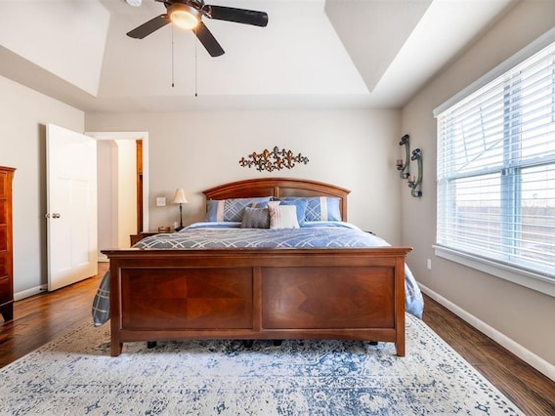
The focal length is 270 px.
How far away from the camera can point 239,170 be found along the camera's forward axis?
382 cm

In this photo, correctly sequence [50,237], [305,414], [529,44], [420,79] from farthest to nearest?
[50,237] > [420,79] > [529,44] > [305,414]

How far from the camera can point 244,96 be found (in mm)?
3279

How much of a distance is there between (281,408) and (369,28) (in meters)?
3.01

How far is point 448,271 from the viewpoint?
2538 mm

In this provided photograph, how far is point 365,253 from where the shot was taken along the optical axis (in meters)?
1.71

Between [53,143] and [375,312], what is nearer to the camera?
[375,312]

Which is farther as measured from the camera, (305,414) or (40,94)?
(40,94)

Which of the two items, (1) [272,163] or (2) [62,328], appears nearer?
(2) [62,328]

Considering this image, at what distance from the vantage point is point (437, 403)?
1.33 metres

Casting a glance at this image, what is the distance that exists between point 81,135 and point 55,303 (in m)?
2.18

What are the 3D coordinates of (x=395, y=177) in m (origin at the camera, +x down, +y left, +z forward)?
(-0.44, -1.68, 3.69)

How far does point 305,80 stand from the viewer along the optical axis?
3120 mm

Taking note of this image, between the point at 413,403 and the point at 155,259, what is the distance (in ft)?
5.59

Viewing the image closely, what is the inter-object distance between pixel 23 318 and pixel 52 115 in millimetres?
2444

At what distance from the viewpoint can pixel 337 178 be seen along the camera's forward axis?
3749 mm

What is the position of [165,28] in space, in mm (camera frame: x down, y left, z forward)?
(-1898, 1174, 2881)

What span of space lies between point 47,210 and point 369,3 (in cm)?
411

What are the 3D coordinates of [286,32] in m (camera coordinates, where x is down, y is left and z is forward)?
(-1.87, -0.11, 2.84)

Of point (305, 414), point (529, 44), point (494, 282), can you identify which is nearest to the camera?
point (305, 414)

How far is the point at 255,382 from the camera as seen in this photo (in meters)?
1.54

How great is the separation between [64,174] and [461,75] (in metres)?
4.60

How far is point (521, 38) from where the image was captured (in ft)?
5.64
